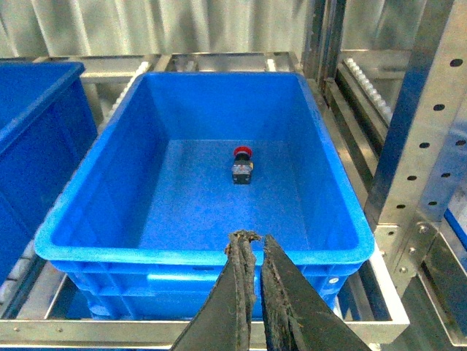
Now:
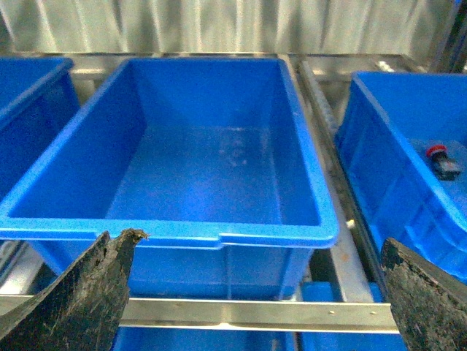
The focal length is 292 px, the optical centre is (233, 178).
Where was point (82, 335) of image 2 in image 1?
on the gripper
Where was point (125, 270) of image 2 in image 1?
on the gripper
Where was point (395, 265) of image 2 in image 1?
on the gripper
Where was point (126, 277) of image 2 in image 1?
on the gripper
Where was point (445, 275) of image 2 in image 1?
on the gripper
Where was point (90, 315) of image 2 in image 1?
on the gripper
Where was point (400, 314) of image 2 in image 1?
on the gripper
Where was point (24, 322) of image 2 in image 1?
on the gripper
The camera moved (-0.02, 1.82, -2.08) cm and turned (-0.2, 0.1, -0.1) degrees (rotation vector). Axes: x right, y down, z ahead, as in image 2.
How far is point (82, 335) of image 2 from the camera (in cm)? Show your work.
In image 1: it moves with the camera, so can't triangulate
Estimated depth ~ 7.4 cm
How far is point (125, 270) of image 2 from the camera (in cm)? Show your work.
In image 1: it moves with the camera, so can't triangulate
Estimated depth ~ 9.2 cm
